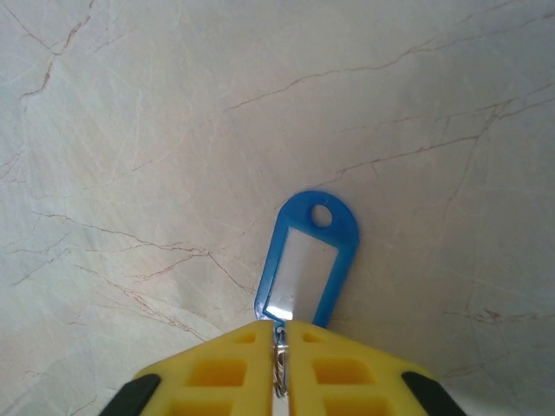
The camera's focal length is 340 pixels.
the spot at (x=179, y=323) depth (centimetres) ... 12.9
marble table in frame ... yes
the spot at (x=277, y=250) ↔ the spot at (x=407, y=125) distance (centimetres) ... 4.6
